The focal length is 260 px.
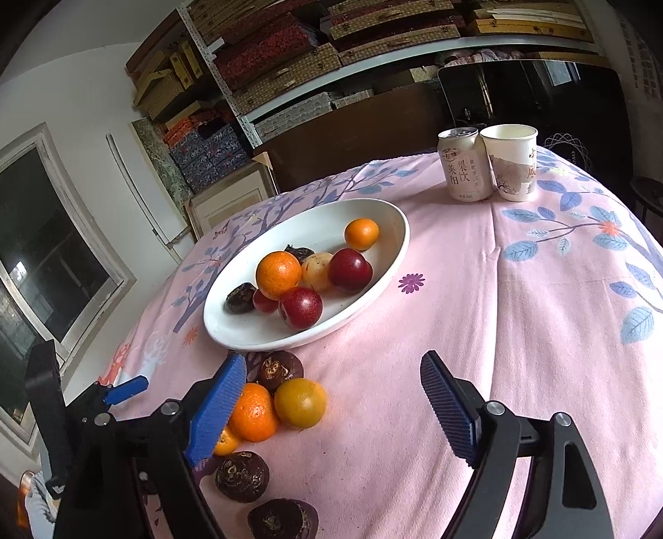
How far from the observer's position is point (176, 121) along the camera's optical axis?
4.117ft

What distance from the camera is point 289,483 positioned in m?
0.133

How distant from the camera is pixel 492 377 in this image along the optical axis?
0.135 m

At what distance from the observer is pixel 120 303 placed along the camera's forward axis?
40.52 inches

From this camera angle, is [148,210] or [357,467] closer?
[357,467]

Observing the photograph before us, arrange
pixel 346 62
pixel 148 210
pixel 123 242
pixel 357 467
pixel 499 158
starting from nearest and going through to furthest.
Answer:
1. pixel 357 467
2. pixel 499 158
3. pixel 346 62
4. pixel 123 242
5. pixel 148 210

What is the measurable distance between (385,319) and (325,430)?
104mm

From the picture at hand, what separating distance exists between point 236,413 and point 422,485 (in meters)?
0.129

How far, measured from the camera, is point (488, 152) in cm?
25.1

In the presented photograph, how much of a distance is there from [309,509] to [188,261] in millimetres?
616

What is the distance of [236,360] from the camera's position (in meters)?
0.103

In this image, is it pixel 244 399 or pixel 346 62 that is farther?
pixel 346 62

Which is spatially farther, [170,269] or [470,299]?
[170,269]

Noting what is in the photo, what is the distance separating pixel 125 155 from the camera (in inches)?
42.09

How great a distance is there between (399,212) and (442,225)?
5.6 centimetres

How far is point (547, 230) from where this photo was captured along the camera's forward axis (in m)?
0.196

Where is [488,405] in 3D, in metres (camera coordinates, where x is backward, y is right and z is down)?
(-0.066, 0.051, 0.044)

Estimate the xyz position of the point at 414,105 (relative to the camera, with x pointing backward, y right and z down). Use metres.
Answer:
(-0.899, 0.335, -0.680)

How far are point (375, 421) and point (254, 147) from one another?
1.355m

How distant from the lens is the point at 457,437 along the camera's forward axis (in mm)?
66

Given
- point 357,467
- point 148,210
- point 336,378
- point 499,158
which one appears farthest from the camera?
point 148,210

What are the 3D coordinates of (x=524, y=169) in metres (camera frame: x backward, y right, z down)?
(-0.223, 0.216, -0.117)

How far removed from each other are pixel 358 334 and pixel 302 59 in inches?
46.51
